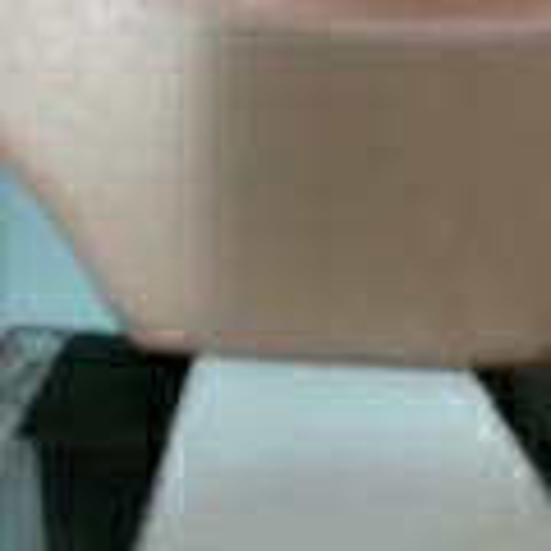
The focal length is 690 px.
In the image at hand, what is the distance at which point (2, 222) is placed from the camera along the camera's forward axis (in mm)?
278

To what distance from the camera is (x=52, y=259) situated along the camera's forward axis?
286mm

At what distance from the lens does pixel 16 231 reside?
0.28 meters

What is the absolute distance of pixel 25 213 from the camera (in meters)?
0.28

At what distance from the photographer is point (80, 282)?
0.29m

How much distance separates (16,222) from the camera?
280 mm

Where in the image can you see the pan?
(323, 172)

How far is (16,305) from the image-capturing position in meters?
0.29
